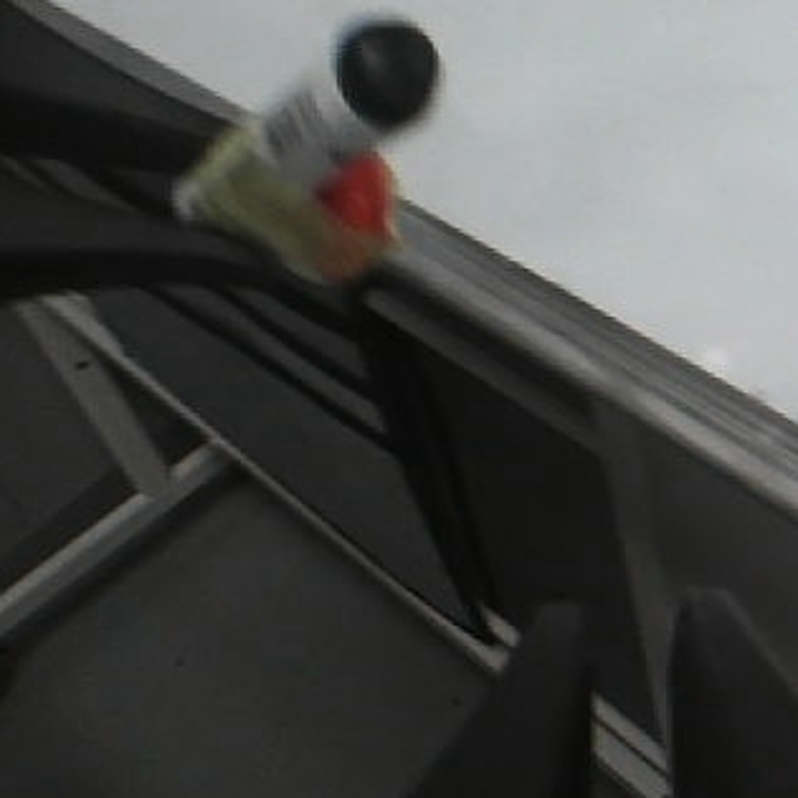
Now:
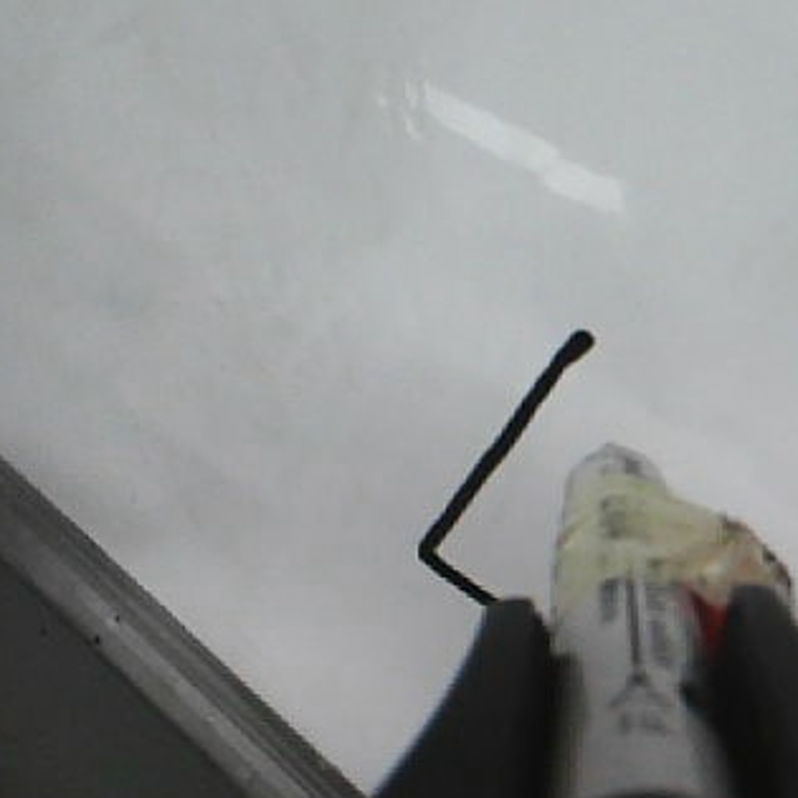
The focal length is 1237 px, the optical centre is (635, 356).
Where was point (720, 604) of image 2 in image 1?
on the gripper
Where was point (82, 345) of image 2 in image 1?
out of view
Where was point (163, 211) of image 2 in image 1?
out of view
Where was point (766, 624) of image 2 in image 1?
on the gripper
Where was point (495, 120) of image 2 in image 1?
out of view
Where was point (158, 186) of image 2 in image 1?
out of view
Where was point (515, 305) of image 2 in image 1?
out of view
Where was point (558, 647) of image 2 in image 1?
on the gripper
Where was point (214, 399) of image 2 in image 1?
out of view
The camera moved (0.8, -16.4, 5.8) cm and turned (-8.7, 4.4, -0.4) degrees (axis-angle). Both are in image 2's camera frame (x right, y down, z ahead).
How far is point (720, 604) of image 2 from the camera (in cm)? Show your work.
In image 1: it moves with the camera, so can't triangulate
Estimated depth ≈ 11.7 cm
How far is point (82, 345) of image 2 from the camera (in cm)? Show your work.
In image 1: out of view, so can't triangulate
Estimated depth ≈ 29.2 cm
